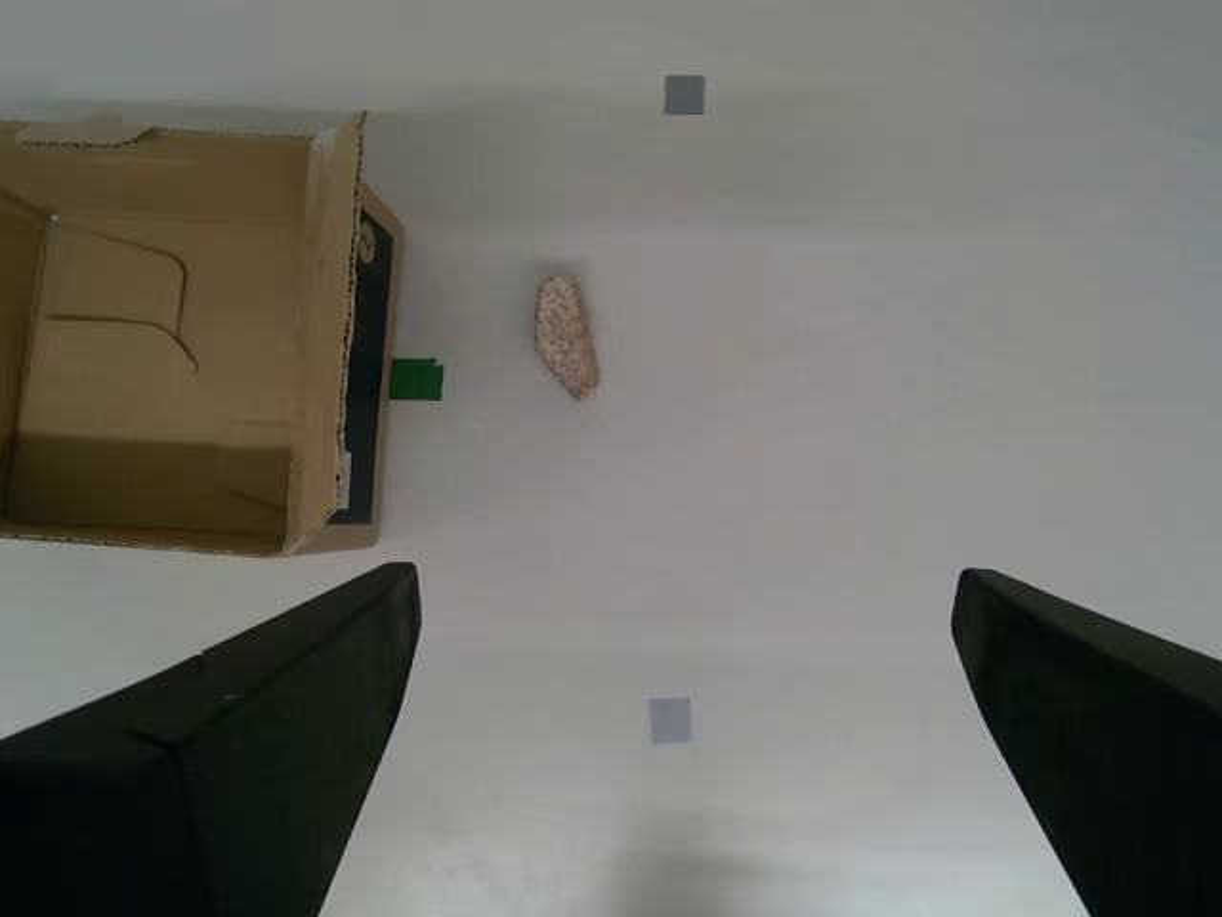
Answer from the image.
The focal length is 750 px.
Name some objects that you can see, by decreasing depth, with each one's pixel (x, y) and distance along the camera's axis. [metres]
gray square marker: [684, 94], 0.439 m
green tape piece: [411, 379], 0.438 m

